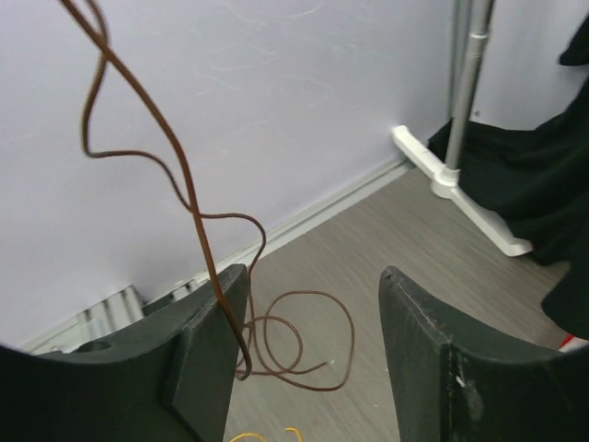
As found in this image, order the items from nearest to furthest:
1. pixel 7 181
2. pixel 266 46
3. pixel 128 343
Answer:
pixel 128 343 < pixel 7 181 < pixel 266 46

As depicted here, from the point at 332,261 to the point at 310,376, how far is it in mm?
185

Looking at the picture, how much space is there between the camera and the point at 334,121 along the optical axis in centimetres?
70.3

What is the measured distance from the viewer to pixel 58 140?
1.645 feet

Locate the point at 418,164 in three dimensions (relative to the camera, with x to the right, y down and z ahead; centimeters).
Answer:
(23.0, -10.5, 72.6)

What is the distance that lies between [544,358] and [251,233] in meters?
0.711

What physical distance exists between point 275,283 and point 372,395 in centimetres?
22.2

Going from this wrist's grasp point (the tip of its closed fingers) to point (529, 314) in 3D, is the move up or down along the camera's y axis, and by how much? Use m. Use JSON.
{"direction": "down", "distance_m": 0.099}

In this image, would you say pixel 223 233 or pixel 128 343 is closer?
pixel 128 343

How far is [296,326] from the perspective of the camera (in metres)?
0.549

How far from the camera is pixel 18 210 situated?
52.1 centimetres

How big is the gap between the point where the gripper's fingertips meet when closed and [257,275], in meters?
0.490

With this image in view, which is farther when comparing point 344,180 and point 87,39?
point 344,180

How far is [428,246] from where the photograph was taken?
0.597 meters

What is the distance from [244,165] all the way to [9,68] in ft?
1.045

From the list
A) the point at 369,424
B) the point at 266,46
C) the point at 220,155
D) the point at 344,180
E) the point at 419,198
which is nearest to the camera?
the point at 369,424

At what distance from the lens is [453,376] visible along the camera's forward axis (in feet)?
0.218

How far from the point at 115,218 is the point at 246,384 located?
0.302 metres

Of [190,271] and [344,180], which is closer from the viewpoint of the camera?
[190,271]

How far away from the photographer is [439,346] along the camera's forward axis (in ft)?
0.242

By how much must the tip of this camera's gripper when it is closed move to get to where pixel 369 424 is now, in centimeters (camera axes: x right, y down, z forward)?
(7.9, 20.8, 28.9)

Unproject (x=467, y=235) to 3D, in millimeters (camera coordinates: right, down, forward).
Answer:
(266, 22, 596)

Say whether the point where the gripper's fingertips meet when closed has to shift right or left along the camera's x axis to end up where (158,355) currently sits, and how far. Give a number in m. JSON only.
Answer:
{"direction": "left", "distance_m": 0.030}

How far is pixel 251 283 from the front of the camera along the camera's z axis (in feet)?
2.036

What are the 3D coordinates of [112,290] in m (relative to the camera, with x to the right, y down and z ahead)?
(-0.292, 0.112, 0.656)

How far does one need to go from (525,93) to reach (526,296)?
0.383 meters

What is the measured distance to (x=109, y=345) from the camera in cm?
7.6
